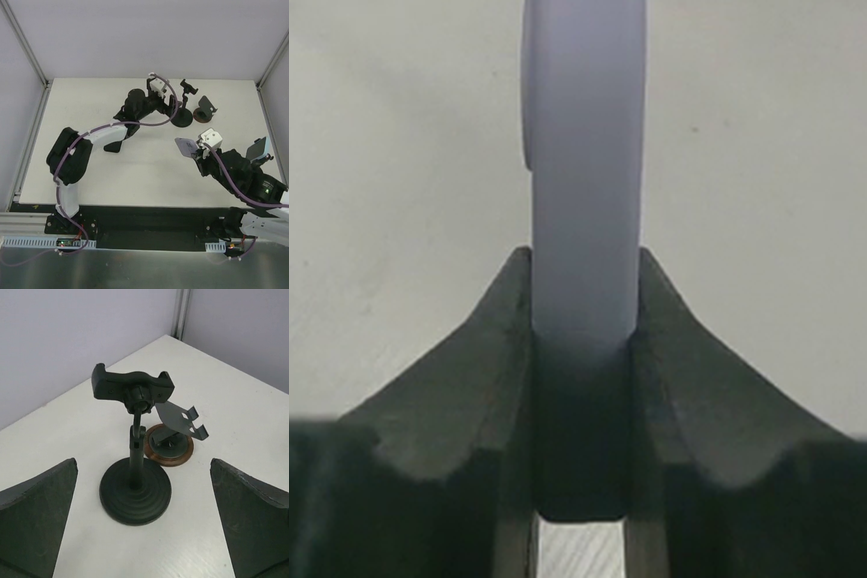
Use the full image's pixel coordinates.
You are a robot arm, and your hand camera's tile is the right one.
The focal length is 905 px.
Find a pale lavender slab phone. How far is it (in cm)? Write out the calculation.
Pixel: (583, 88)
Opposite edges: (533, 218), (639, 218)
Span in pixels = 639 - 533 = 106 px
Real span: about 1.2 cm
Depth = focal length * real span / span in pixels = 905 * 1.2 / 106 = 10.2 cm
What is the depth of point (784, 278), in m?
0.412
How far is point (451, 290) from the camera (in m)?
0.391
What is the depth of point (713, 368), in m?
0.093
